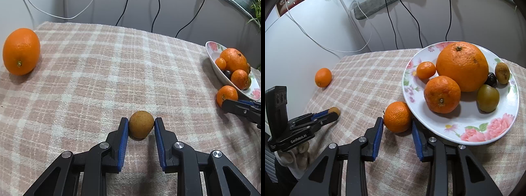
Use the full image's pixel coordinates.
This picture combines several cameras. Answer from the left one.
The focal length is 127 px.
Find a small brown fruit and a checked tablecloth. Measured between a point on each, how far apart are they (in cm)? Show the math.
Small brown fruit: at (141, 127), depth: about 10.8 cm
Checked tablecloth: at (103, 75), depth: about 15.7 cm
Gap across the image: about 7.1 cm
Depth gap = 15.7 - 10.8 = 4.9 cm
Total distance = sqrt(gap across the image^2 + depth gap^2) = sqrt(7.1^2 + 4.9^2) = 8.6 cm
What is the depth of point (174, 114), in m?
0.15
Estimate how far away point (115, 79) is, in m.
0.16
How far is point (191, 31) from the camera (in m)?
0.46
